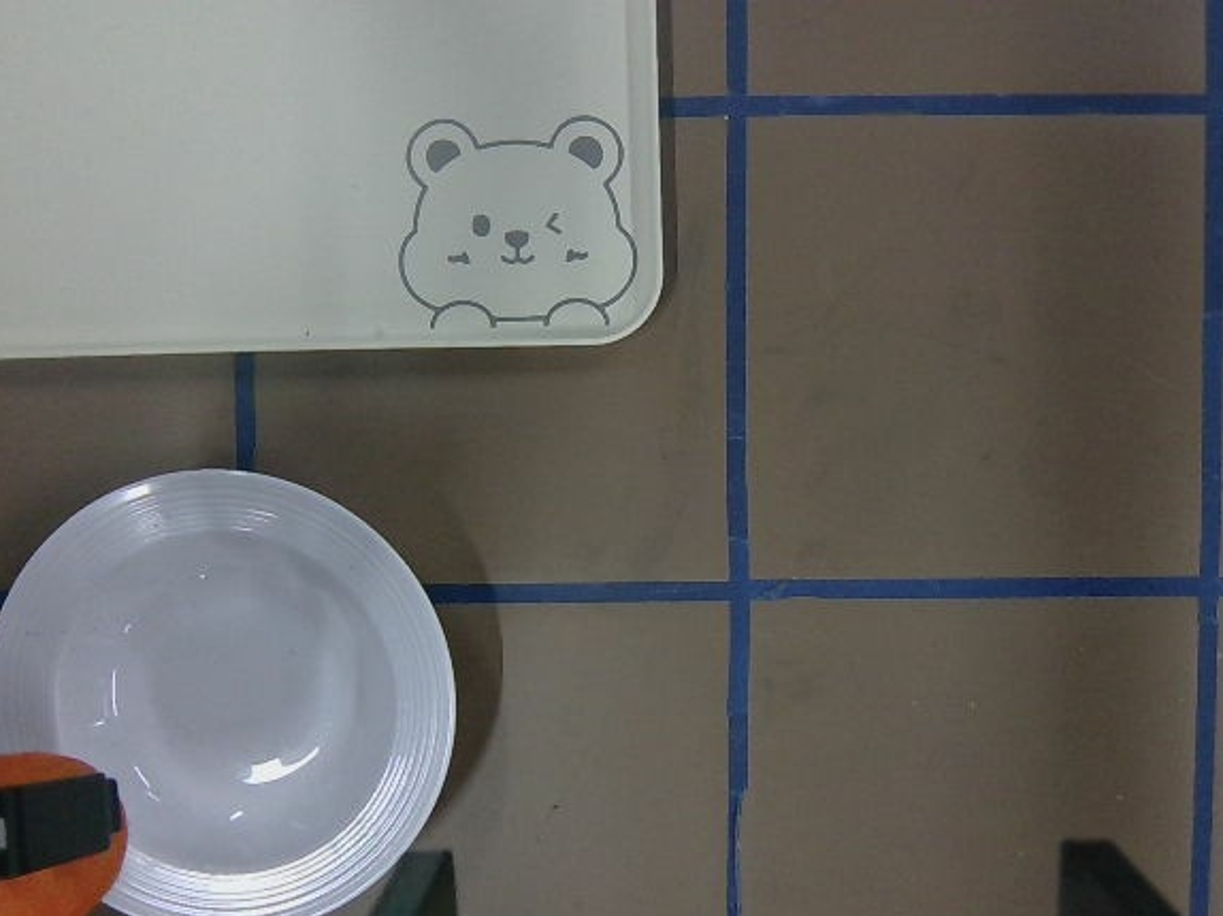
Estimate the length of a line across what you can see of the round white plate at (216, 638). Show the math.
Physical size ≈ 22.2 cm
Edges: (85, 508), (370, 882)
Apparent size = sqrt((370 - 85)^2 + (882 - 508)^2) = 470 px
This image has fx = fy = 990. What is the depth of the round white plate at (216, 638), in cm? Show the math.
Distance = focal length * physical size / apparent size = 990 * 22.2 / 470 = 46.8 cm
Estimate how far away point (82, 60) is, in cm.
48.0
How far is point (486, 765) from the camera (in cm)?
50.1
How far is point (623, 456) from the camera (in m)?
0.49
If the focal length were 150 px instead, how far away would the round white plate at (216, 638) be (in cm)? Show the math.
Distance = focal length * physical size / apparent size = 150 * 22.2 / 470 = 7.1 cm
